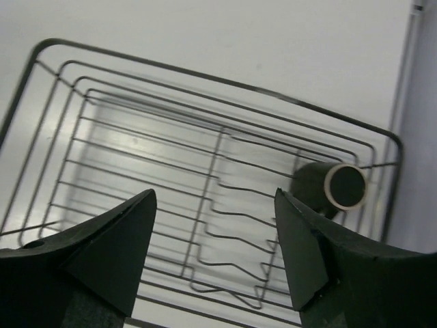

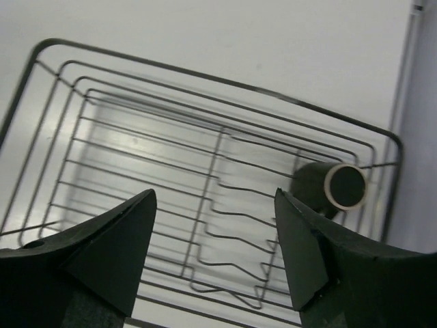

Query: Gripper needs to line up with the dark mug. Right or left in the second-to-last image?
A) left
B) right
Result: B
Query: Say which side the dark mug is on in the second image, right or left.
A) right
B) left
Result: A
